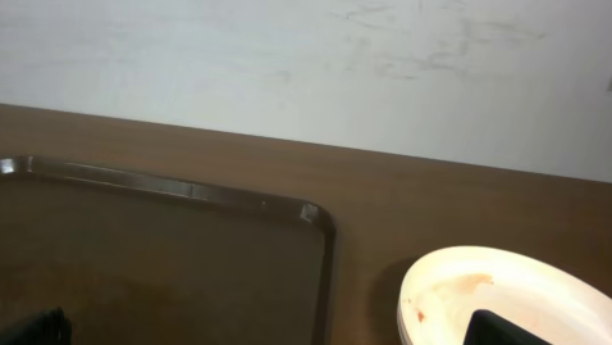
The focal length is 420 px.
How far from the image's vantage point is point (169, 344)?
0.914ft

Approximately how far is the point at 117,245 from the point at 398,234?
0.910 feet

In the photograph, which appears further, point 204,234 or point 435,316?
point 204,234

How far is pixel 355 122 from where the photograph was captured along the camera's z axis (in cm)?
61.8

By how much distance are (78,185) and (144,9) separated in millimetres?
275

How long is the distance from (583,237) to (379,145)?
10.60 inches

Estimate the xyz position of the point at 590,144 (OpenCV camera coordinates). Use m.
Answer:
(0.388, -0.038, 0.606)

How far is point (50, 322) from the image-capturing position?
3.25 inches

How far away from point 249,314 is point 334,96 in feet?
1.218

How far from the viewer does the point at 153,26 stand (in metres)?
0.577

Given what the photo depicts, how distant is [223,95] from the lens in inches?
24.22

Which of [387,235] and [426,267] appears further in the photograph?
[387,235]

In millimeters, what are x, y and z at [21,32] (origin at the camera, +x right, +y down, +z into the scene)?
(-437, -215, 595)

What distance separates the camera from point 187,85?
612 millimetres

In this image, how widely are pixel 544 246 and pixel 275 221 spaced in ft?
0.918

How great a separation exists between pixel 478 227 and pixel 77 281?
402mm

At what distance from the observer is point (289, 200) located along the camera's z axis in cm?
44.2

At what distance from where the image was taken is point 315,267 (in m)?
0.373

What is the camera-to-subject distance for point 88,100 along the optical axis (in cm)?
63.5

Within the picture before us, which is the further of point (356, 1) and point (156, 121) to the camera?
point (156, 121)

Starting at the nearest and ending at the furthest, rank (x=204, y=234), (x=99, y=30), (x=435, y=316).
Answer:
1. (x=435, y=316)
2. (x=204, y=234)
3. (x=99, y=30)

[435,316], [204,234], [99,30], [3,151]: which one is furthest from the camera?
[99,30]

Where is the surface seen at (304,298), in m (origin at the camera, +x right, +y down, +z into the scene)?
(-0.002, 0.102, 0.337)
